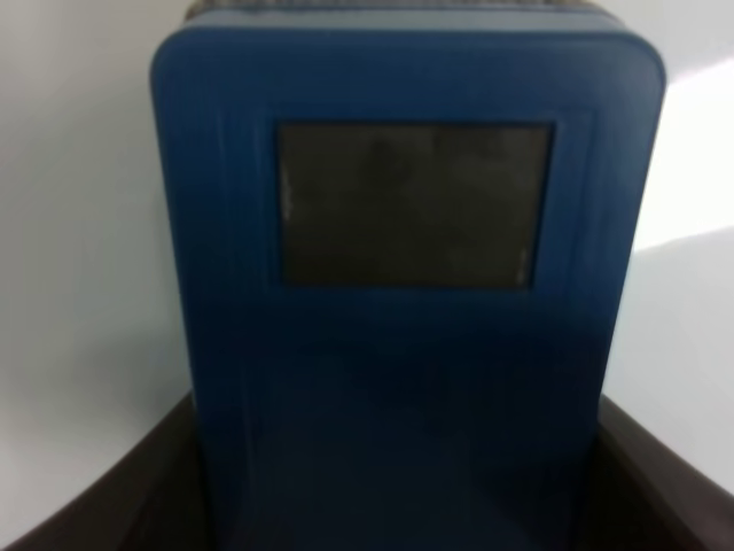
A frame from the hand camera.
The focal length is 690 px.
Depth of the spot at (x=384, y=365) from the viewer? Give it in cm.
8.8 cm
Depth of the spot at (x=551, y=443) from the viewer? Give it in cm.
9.3 cm
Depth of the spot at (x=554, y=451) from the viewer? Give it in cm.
9.4 cm
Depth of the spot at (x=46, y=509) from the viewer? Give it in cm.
16.0 cm
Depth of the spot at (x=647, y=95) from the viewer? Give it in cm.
7.4 cm
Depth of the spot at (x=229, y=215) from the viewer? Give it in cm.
8.0 cm
